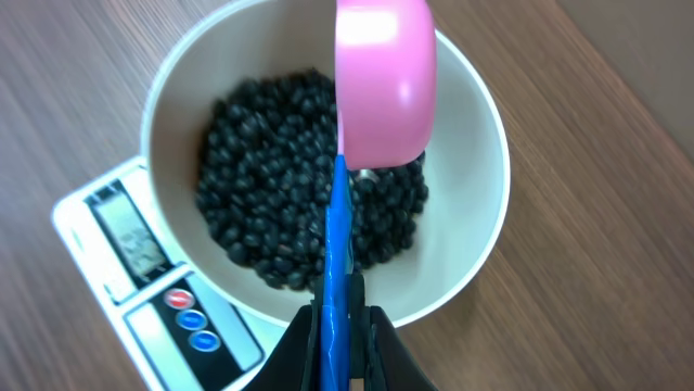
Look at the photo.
<question>What depth does the camera see the point at (223, 312) at in centimeters? Roughly is fine. Spell it out.</question>
<answer>Twenty-one centimetres</answer>
<question>Which one is farther, camera-wise: the point at (594, 92) or the point at (370, 313)?</question>
<answer>The point at (594, 92)</answer>
<question>Which is nearer to the camera, would you say: the point at (124, 349) or the point at (658, 350)?</question>
<answer>The point at (124, 349)</answer>
<question>Distance of the point at (415, 295) from camera < 9 centimetres?</question>
<answer>No</answer>
<question>depth from camera for the point at (499, 50)
In centimeters, please. Roughly is fine. Spell it out.</question>
<answer>Thirty-three centimetres</answer>
<question>How far is the point at (658, 350) away from the point at (499, 50) in centimeters? Roughly is fine. Spell it out.</question>
<answer>Twenty-eight centimetres</answer>
